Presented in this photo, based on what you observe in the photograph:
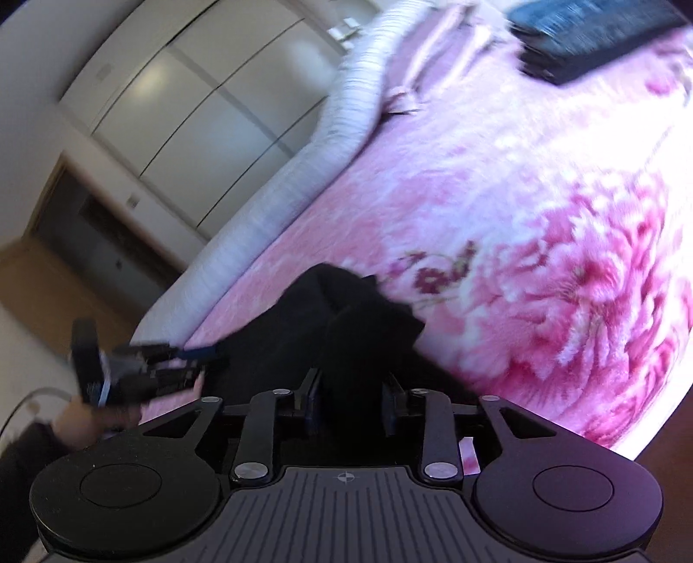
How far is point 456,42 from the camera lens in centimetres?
59.6

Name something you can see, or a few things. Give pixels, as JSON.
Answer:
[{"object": "garment", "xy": [346, 312]}]

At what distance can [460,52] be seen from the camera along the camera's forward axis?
60.1cm

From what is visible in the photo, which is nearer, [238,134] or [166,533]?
[166,533]

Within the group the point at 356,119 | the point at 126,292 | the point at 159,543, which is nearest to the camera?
the point at 159,543

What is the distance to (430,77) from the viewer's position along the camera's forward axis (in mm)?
635

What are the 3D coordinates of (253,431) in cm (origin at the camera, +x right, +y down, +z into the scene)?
(-2.2, 3.0, 6.8)

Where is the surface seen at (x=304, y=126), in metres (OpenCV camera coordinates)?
(-0.314, -1.164, 1.908)

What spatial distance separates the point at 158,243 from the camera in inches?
74.77

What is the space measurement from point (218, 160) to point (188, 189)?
276 mm

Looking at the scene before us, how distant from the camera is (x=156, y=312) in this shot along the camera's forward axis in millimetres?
1007

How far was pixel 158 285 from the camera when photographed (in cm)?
271.2

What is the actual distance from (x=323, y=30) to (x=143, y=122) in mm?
1404

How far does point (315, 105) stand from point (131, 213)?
144.6 centimetres

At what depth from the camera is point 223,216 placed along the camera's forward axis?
1987mm

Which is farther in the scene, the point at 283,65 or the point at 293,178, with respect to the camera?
the point at 283,65

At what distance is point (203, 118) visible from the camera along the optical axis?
1712 millimetres

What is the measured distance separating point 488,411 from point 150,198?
2.298m
